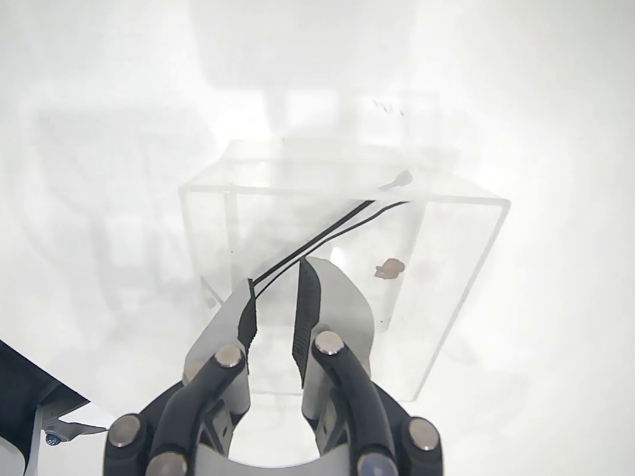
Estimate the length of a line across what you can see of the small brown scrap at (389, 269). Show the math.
Actual size: about 1.5 cm
Endpoints: (376, 269), (404, 269)
Apparent size = 404 - 376 = 28 px
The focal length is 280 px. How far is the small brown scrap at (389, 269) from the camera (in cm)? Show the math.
Distance from the camera = focal length * actual size / apparent size = 280 * 1.5 / 28 = 15.0 cm
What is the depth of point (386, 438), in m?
0.062
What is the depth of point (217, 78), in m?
0.102
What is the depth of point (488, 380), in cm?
18.0
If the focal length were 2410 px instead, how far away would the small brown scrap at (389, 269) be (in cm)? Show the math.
Distance from the camera = focal length * actual size / apparent size = 2410 * 1.5 / 28 = 129.1 cm
